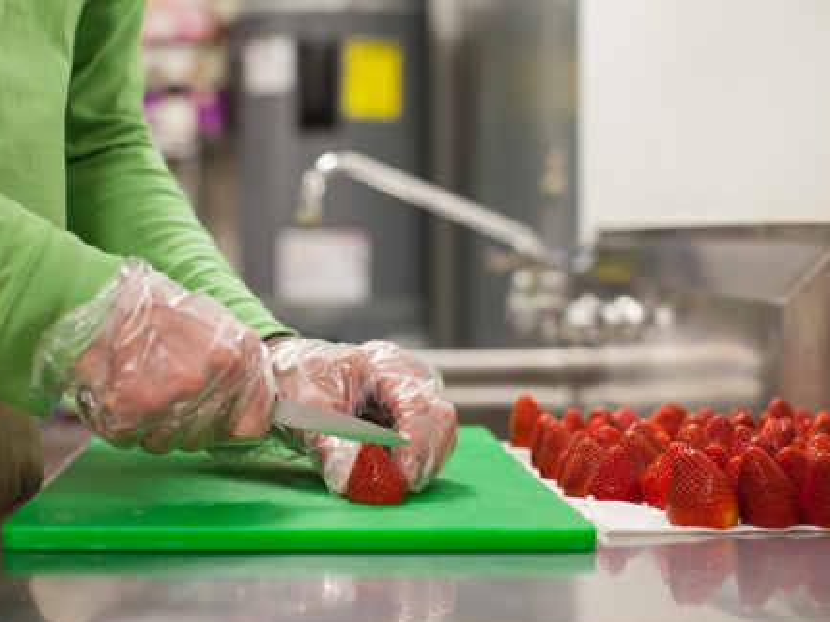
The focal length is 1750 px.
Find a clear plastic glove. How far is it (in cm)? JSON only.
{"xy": [158, 366], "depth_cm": 109.1}
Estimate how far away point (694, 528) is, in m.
1.13
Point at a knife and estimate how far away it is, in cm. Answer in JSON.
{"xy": [332, 424], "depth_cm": 116.9}
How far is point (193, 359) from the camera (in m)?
1.10
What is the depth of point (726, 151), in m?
1.73
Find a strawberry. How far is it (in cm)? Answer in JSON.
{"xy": [700, 492], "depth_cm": 112.3}
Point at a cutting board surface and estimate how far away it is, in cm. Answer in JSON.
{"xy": [291, 507], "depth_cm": 115.5}
